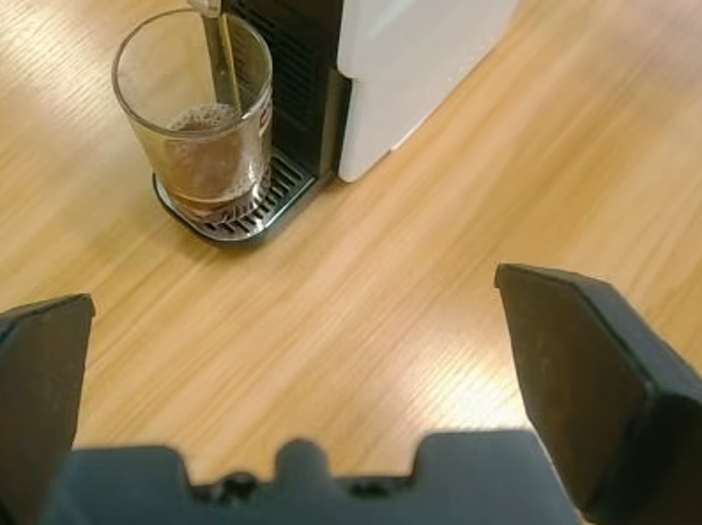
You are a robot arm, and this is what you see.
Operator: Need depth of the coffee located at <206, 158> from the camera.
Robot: Approx. 25.4 cm.
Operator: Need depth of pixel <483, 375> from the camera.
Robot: Approx. 31.5 cm.
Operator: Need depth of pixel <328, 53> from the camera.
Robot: Approx. 24.7 cm.
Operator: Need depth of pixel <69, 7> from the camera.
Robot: Approx. 39.6 cm.
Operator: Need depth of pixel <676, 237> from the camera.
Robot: Approx. 37.3 cm.
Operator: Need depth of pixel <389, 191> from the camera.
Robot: Approx. 36.1 cm.
